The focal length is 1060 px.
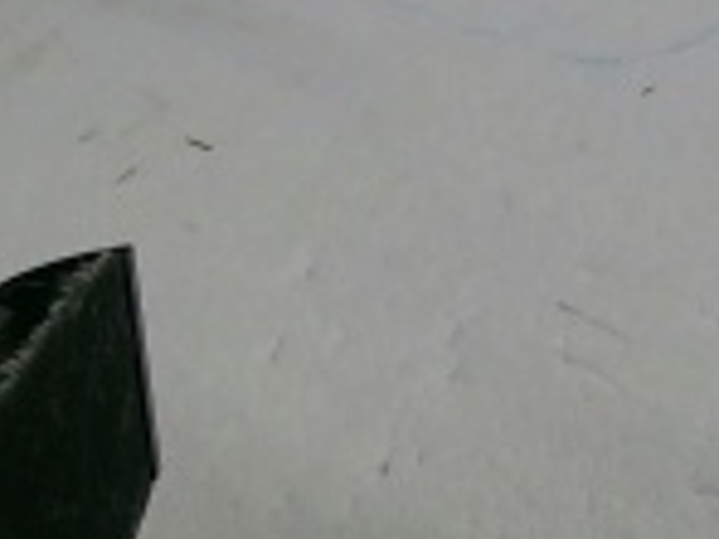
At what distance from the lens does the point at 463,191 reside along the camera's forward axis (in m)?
0.194

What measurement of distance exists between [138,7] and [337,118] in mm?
59

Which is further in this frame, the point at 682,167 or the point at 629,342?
the point at 682,167

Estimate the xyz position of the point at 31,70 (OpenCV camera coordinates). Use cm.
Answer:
(-6.6, -4.0, 22.4)

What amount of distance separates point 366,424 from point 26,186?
8.3cm

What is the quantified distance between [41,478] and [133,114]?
13.8cm

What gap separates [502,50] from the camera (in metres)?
0.225

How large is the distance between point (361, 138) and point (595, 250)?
52 millimetres

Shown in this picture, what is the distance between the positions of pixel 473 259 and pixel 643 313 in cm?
3.0

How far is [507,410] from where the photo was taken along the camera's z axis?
0.158 meters

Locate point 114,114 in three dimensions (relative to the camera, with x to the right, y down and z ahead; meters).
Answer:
(-0.047, -0.030, 0.213)

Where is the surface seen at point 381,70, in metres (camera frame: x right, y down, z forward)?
(0.005, -0.040, 0.221)

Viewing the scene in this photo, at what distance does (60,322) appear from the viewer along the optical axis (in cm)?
9.2

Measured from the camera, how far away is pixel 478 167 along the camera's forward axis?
19.9cm

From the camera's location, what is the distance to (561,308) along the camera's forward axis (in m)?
0.173

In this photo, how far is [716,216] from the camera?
18.8cm

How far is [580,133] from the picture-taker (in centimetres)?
20.5

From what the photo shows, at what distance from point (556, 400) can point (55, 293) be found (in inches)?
3.41

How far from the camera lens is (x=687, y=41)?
0.227m
